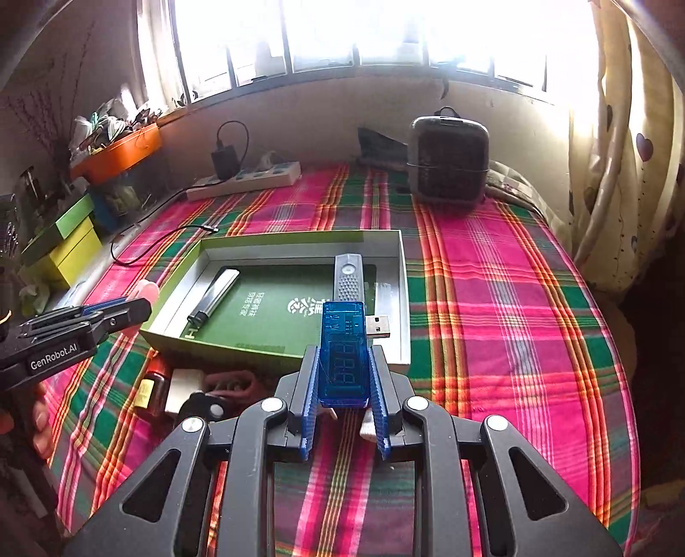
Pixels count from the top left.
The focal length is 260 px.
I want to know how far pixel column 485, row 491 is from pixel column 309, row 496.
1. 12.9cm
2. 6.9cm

1

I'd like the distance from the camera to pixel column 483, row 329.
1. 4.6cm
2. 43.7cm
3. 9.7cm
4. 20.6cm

4

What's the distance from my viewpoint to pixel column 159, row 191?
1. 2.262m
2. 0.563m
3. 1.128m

2

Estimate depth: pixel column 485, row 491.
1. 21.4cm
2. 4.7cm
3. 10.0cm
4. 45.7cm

2

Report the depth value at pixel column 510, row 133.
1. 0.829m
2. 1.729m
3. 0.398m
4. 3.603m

3

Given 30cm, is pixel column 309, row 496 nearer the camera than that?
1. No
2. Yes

2

